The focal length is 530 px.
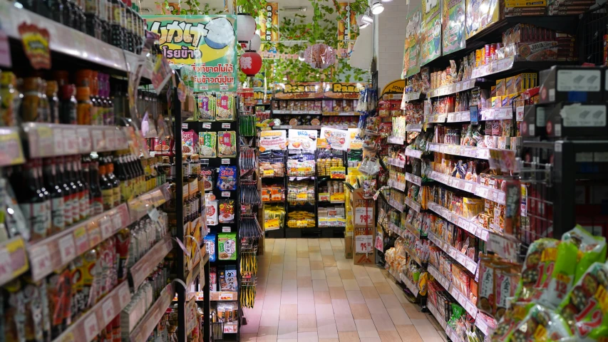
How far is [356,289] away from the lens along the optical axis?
6594mm

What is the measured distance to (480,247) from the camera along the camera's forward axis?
4.18 meters

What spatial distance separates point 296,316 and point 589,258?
4.47 meters

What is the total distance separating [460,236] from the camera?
461 centimetres

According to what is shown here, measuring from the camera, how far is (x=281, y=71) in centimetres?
1537

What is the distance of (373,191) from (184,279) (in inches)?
202

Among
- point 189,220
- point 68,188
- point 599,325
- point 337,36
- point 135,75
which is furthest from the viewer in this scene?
point 337,36

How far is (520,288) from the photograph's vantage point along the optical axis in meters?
1.62

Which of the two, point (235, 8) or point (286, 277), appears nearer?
point (235, 8)

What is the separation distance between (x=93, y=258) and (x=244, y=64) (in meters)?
5.69

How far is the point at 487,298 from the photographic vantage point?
73.1 inches

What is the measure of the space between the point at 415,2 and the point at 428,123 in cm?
224

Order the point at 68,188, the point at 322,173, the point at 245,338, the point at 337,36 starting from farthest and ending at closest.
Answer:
1. the point at 337,36
2. the point at 322,173
3. the point at 245,338
4. the point at 68,188

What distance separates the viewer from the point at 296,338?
4961 millimetres

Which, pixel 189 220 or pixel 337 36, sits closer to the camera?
pixel 189 220

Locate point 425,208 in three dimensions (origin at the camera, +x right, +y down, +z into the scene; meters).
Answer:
(1.27, 0.39, 5.52)

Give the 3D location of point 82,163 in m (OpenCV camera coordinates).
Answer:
(-0.75, -0.03, 1.79)

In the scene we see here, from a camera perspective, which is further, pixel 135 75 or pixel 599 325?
pixel 135 75

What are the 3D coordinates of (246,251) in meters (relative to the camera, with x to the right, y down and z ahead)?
(-0.61, 0.85, 5.64)

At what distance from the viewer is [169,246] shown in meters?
2.76

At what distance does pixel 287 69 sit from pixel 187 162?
42.2 ft

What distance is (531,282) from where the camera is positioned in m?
1.60

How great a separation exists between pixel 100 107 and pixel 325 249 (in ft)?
24.0
